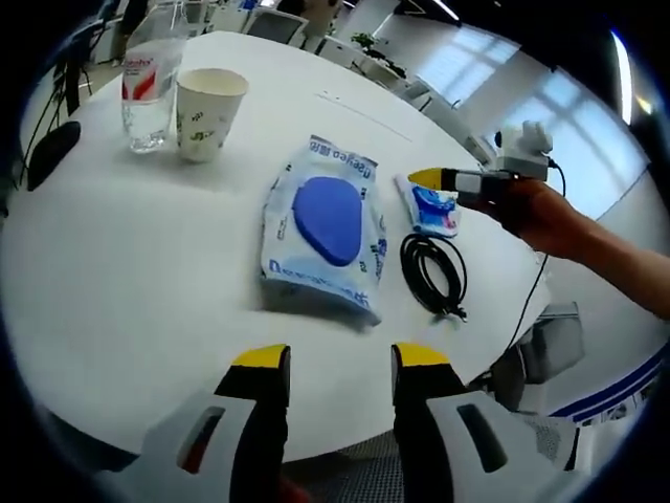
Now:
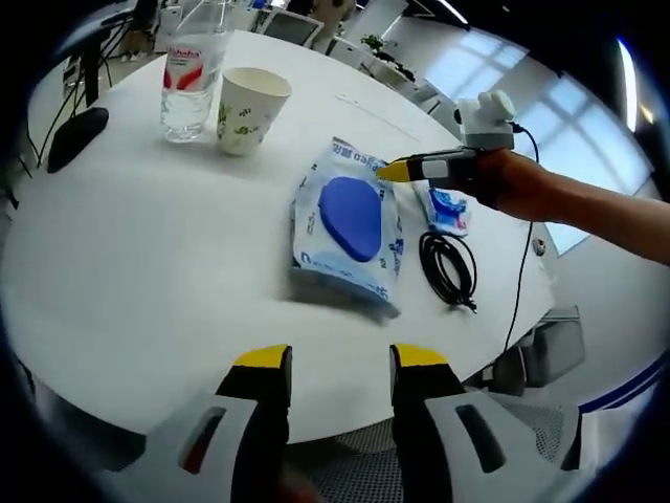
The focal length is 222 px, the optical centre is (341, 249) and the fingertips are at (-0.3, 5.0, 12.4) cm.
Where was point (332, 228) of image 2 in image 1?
[307, 232]
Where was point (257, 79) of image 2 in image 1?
[209, 80]
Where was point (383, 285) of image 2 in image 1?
[363, 291]
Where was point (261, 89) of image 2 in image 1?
[213, 91]
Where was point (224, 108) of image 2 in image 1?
[179, 114]
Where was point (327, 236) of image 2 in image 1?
[301, 240]
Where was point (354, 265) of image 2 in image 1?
[330, 270]
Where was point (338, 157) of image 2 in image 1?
[316, 156]
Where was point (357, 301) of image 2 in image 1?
[333, 309]
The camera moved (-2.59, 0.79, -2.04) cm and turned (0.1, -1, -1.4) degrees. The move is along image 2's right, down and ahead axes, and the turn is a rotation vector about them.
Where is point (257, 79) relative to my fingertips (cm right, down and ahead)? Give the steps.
In image 1: (209, 80)
Lens distortion: too large to triangulate
Estimated depth: about 15.7 cm
Right of the camera: about -8.3 cm
Down from the camera: about -16.7 cm
From the fingertips = (right, down, depth) - fingertips = (-8.3, -16.7, 15.7) - (-0.3, 5.0, 12.4) = (-8.0, -21.7, 3.3) cm
Would the fingertips close on that exact spot? no
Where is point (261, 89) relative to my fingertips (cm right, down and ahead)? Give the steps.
In image 1: (213, 91)
Lens distortion: too large to triangulate
Estimated depth: about 16.1 cm
Right of the camera: about -7.7 cm
Down from the camera: about -15.4 cm
From the fingertips = (right, down, depth) - fingertips = (-7.7, -15.4, 16.1) - (-0.3, 5.0, 12.4) = (-7.4, -20.4, 3.7) cm
Would the fingertips close on that exact spot? no
